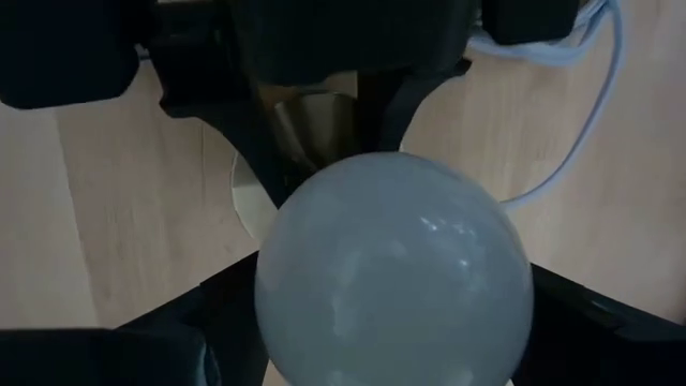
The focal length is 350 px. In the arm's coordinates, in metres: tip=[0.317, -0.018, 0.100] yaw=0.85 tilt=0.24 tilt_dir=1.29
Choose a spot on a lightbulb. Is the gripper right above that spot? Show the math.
Lightbulb: at (396, 267)
Spot straight below the gripper: (379, 254)
Offset right in the picture: about -0.010 m (measured in the arm's xy plane; from this camera angle, the point appears right of the landing spot)
Offset up in the picture: about 0.016 m (measured in the arm's xy plane; from this camera angle, the point appears below the landing spot)
Picture right, in the arm's axes = (cos(yaw), sin(yaw)) = (cos(0.85), sin(0.85)) = (0.660, 0.751)
Picture up, in the arm's axes = (-sin(yaw), cos(yaw)) = (-0.751, 0.660)
Move = offset right * picture right + offset up * picture up = -0.010 * (0.660, 0.751) + 0.016 * (-0.751, 0.660) = (-0.019, 0.003) m
Goal = tip + move = (0.317, -0.018) + (-0.019, 0.003) = (0.298, -0.015) m
Distance to move = sqrt((-0.019)^2 + 0.003^2) = 0.019 m
Lined up (within 0.02 m)? 0.019 < 0.02, so yes
